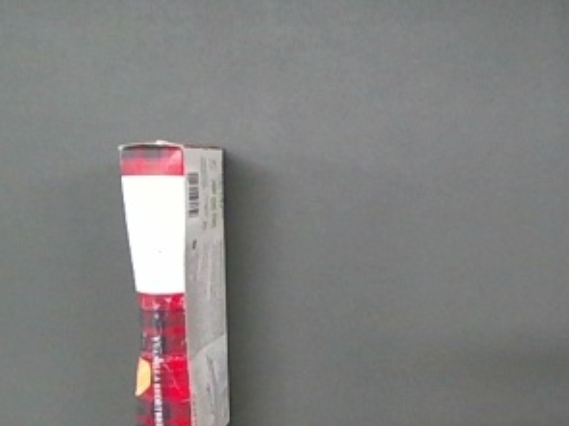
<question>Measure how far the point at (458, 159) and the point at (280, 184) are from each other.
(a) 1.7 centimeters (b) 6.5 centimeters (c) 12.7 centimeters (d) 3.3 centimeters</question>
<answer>c</answer>
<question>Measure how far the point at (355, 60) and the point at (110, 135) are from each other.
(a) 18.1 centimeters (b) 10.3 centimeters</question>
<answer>a</answer>
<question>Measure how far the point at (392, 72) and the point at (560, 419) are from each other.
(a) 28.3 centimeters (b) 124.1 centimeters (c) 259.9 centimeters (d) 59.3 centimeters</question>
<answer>a</answer>
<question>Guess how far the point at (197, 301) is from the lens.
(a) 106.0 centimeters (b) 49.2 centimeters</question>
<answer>b</answer>
